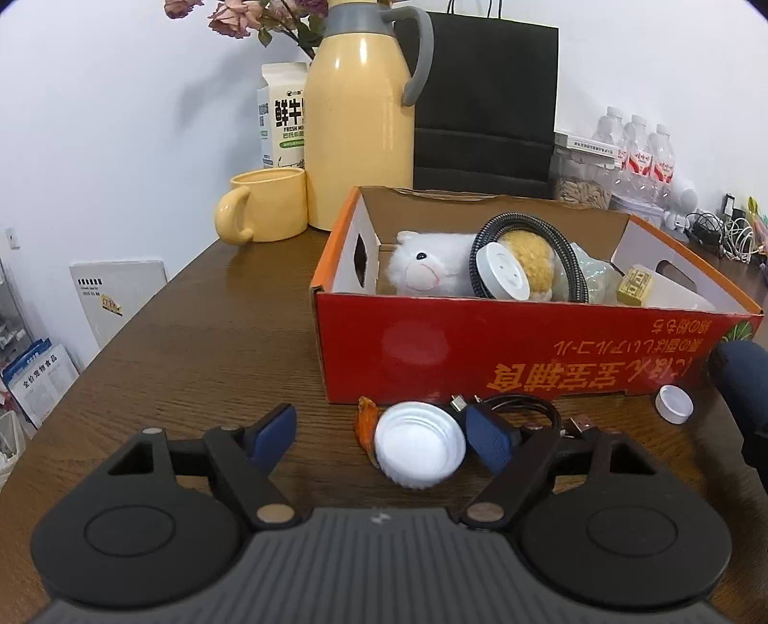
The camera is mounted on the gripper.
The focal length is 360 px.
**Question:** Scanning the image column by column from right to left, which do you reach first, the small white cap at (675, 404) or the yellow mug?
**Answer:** The small white cap.

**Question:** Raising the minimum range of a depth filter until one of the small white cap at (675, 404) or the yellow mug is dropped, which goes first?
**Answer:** The small white cap.

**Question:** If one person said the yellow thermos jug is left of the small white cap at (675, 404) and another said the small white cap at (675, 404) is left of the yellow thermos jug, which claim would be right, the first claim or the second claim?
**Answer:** The first claim.

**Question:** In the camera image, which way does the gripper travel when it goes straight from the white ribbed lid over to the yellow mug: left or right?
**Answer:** Left.

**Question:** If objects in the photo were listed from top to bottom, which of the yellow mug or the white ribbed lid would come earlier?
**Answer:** The yellow mug.

